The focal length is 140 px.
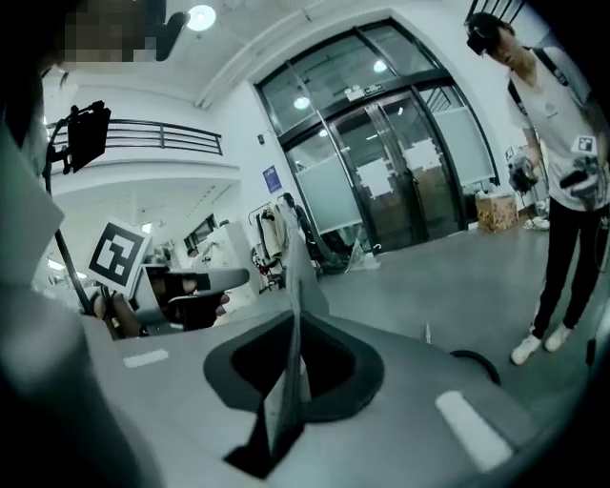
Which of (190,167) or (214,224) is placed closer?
(190,167)

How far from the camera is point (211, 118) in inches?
103.96

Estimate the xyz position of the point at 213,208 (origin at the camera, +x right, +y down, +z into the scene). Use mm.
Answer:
(-2344, -850, 3392)

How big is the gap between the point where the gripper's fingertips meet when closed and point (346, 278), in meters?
2.021

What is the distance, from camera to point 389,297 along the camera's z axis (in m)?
1.215

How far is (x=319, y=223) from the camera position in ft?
8.637

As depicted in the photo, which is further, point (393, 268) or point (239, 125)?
point (239, 125)

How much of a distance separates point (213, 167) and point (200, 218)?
2.211 m

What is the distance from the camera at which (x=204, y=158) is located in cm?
225.3

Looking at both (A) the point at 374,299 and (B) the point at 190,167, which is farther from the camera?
(B) the point at 190,167

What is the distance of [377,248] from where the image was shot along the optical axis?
84.25 inches

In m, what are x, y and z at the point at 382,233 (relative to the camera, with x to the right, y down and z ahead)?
(1.321, -0.122, 2.192)

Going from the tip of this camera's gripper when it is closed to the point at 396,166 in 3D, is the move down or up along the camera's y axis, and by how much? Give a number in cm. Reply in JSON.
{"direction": "up", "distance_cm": 118.8}

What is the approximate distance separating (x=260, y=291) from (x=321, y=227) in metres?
1.837

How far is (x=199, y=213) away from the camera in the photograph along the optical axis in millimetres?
3791

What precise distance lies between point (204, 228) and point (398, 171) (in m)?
5.569

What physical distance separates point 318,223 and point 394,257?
4.626 feet

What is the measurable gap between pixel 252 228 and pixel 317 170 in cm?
163.2

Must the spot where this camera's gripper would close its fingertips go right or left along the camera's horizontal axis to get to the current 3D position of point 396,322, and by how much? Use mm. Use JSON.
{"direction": "right", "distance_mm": 732}

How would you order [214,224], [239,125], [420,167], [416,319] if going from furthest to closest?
1. [214,224]
2. [239,125]
3. [420,167]
4. [416,319]

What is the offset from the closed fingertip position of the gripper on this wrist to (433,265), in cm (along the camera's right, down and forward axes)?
(152.4, 23.9, 121.2)

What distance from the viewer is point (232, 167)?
2713mm

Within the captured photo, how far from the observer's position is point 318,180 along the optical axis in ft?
7.957

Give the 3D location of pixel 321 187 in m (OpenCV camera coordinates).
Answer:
(0.333, -0.941, 2.435)

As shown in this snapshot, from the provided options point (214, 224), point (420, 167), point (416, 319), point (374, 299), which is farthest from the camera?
point (214, 224)

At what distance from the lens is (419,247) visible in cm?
185.8

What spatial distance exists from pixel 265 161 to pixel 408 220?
2657mm
